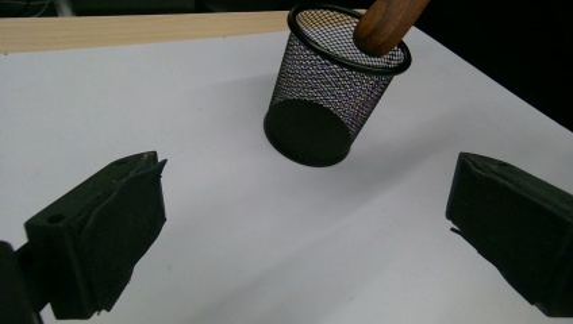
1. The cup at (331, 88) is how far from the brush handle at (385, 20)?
5.1 cm
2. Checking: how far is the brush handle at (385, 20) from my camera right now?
17.7 cm
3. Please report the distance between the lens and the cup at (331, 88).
19.3 cm
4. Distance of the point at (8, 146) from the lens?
18.7 cm
